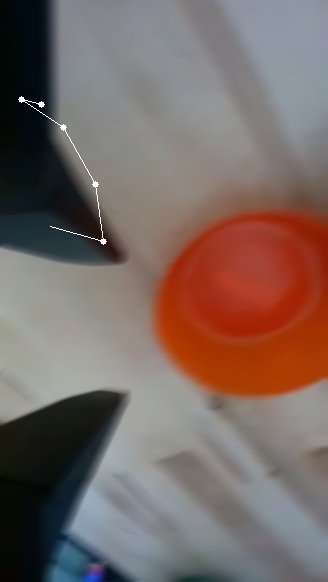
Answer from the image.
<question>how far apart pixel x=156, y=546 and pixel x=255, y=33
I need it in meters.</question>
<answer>About 0.479 metres</answer>
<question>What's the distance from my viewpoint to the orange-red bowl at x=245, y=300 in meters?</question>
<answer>About 0.202 metres</answer>
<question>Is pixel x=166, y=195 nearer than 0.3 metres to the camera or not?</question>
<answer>Yes</answer>
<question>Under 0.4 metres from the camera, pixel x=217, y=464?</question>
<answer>Yes</answer>
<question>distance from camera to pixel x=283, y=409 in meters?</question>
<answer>About 0.241 metres</answer>
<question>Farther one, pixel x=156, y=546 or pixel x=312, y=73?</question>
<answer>Pixel x=156, y=546</answer>
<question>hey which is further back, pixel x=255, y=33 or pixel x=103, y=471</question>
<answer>Pixel x=103, y=471</answer>
